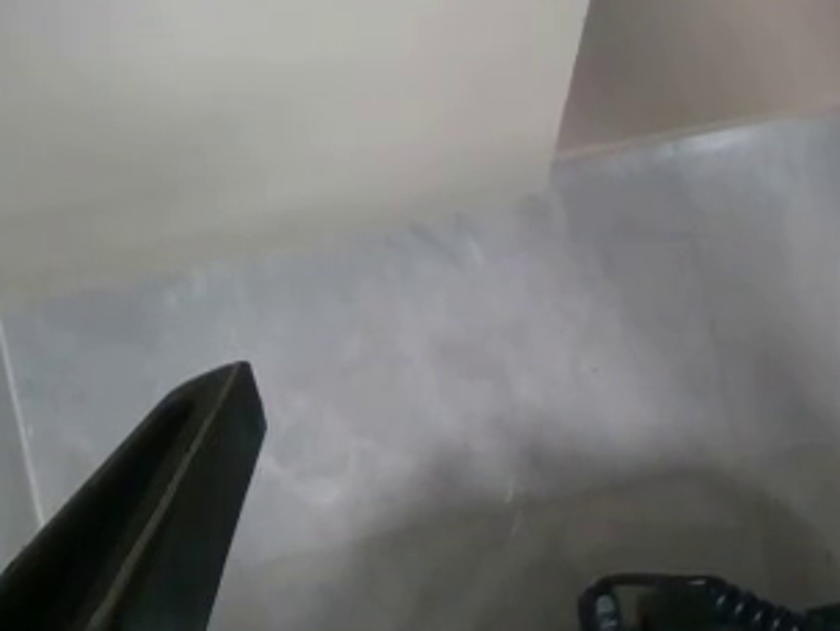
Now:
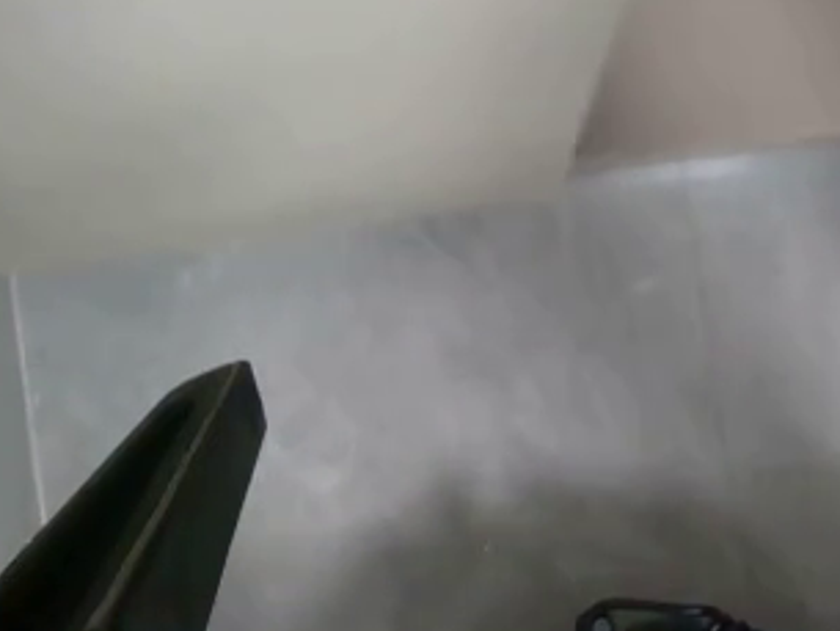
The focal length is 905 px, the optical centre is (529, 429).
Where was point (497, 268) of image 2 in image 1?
[488, 262]
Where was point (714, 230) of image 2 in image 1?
[712, 207]
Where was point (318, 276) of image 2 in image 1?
[305, 283]
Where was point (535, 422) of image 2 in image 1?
[538, 419]
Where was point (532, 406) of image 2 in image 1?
[534, 402]
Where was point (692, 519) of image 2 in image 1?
[704, 508]
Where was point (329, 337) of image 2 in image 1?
[321, 344]
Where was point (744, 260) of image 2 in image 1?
[745, 237]
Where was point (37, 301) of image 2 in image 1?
[23, 327]
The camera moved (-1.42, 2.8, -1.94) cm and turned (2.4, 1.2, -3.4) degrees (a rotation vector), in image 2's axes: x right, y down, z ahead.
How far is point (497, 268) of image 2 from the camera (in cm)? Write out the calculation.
Match in image 1: (488, 262)
Lens distortion: small
Without the rotation = (488, 262) rotated by (-2.4, -1.2, 3.4) degrees = (478, 298)
Shift in y = 298 - 268 = 30 px
Pixels from centre = 298 - 429 = -131 px
Depth = (focal length * move down - pixels from centre * move ahead) / shift = (905 * 2.8 - (-131) * (-1.94)) / 30 = (2534 - 254.14) / 30 = 2279.86 / 30 = 76.0 cm
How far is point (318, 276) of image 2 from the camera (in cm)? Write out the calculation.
Match in image 1: (305, 283)
Lens distortion: small
Without the rotation = (305, 283) rotated by (-2.4, -1.2, 3.4) degrees = (294, 307)
Shift in y = 307 - 276 = 31 px
Pixels from centre = 307 - 429 = -122 px
Depth = (focal length * move down - pixels from centre * move ahead) / shift = (905 * 2.8 - (-122) * (-1.94)) / 31 = (2534 - 236.68) / 31 = 2297.32 / 31 = 74.1 cm
